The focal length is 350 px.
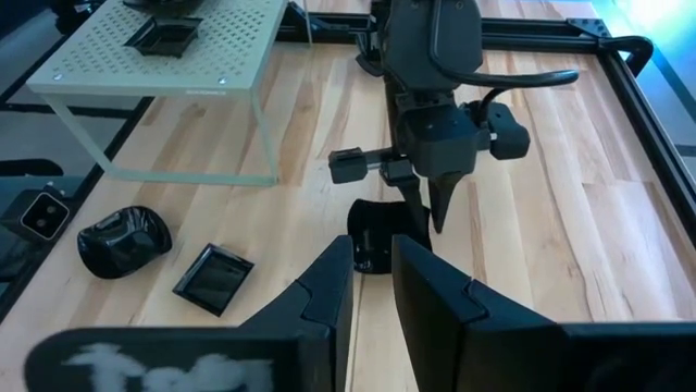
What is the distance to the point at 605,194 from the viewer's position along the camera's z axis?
0.429m

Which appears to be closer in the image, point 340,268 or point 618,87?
point 340,268

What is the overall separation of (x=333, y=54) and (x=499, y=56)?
11.34 inches

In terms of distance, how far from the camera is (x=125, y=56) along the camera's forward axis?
37.2 centimetres

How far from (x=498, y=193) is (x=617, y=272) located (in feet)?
0.476

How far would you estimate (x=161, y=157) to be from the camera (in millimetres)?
489

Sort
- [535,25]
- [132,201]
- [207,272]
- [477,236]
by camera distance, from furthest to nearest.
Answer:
[535,25]
[132,201]
[477,236]
[207,272]

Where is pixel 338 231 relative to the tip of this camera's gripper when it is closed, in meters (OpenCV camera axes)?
(-0.019, 0.025, 0.303)

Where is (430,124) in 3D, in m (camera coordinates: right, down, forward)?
(0.066, -0.054, 0.277)

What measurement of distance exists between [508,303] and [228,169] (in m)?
0.452

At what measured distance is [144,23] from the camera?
406mm

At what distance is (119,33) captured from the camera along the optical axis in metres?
0.398

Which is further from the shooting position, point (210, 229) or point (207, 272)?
point (210, 229)

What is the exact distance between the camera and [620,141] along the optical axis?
1.576 ft

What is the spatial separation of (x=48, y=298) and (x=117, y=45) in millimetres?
283

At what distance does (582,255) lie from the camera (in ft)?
1.254

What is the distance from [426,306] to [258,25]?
0.403 meters

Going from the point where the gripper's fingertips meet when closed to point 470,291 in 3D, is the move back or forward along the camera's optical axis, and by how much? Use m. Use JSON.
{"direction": "back", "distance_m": 0.040}

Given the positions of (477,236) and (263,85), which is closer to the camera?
(477,236)

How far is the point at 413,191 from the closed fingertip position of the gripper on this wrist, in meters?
0.231

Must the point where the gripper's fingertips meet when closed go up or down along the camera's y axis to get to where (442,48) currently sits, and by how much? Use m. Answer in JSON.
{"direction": "up", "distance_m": 0.114}

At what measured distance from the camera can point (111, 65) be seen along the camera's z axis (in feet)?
1.180

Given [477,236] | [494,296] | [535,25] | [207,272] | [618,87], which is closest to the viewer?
[494,296]

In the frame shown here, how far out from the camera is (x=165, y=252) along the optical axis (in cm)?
38.0

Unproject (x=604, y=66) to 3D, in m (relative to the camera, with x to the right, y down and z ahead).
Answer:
(0.426, -0.208, 0.576)

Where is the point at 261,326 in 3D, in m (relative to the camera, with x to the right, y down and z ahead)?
(-0.013, 0.021, 0.056)

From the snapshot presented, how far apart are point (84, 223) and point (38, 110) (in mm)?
2109
